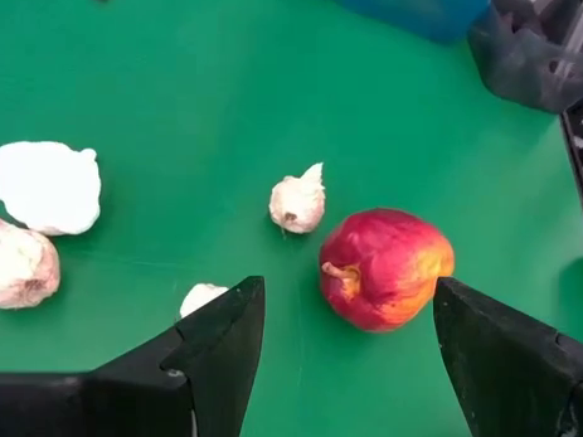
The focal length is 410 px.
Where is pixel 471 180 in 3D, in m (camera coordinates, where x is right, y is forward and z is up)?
(0.181, 0.405, 0.038)

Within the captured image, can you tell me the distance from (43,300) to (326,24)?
0.417 meters

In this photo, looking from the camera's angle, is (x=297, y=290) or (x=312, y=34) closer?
(x=297, y=290)

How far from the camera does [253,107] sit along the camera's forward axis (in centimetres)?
36.9

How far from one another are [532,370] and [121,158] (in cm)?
29.6

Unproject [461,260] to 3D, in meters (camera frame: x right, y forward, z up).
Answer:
(0.145, 0.343, -0.035)

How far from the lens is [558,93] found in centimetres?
50.2

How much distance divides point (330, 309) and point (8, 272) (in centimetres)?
18.9

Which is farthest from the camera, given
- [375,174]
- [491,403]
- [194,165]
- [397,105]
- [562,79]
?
[562,79]

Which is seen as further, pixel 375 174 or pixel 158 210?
pixel 375 174

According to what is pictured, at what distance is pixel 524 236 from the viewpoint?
38.5 centimetres

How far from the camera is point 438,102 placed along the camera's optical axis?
0.466m

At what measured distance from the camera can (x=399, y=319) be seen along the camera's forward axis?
0.757 feet

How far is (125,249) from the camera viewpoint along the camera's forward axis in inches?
10.37

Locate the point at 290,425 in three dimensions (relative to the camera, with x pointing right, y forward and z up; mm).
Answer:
(-1, 235, -120)

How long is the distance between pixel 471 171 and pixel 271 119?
8.34 inches

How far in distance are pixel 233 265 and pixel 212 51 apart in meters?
0.228

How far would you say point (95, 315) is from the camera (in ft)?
0.777

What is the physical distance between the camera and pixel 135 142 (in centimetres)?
31.0

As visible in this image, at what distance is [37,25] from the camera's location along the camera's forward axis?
13.65 inches

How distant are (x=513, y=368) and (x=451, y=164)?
0.376 meters

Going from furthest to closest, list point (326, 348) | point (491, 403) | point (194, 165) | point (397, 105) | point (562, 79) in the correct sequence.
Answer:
point (562, 79)
point (397, 105)
point (194, 165)
point (326, 348)
point (491, 403)

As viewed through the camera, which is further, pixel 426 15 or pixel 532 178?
pixel 426 15
